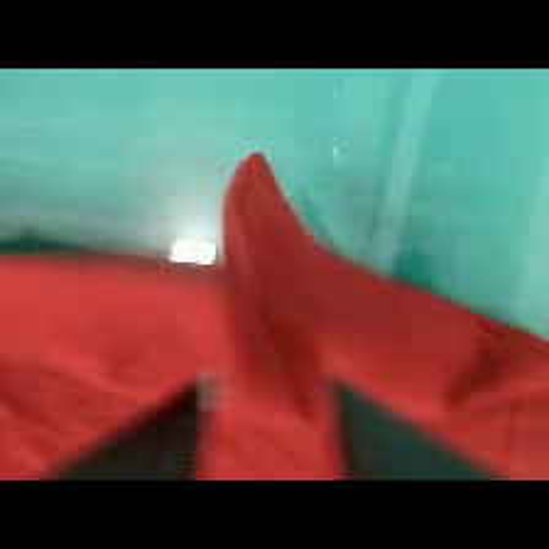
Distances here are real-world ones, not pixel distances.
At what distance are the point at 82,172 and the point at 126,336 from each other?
0.326ft

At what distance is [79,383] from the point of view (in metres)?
0.32

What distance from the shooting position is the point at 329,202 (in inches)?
11.79

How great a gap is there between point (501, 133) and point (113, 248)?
0.698 ft

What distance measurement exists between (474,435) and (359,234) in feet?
0.40

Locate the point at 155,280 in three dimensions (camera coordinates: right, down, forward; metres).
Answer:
(-0.045, -0.013, 0.303)

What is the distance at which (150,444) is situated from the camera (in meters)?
0.12

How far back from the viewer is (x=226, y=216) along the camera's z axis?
30.7 centimetres

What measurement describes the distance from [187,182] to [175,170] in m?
0.01

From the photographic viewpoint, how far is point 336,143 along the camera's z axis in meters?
0.30

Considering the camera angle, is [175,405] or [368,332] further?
[368,332]

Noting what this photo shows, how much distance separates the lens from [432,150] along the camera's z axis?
0.29 m

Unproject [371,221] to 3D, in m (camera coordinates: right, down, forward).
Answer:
(0.070, -0.044, 0.295)

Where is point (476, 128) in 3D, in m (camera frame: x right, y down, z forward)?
(0.120, -0.089, 0.284)

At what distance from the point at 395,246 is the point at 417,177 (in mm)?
37

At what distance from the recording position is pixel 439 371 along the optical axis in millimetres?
288

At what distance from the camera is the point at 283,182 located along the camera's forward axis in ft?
1.00

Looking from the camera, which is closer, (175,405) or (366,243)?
(175,405)

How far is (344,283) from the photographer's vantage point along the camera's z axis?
0.963ft

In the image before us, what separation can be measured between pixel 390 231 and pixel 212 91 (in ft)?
0.40
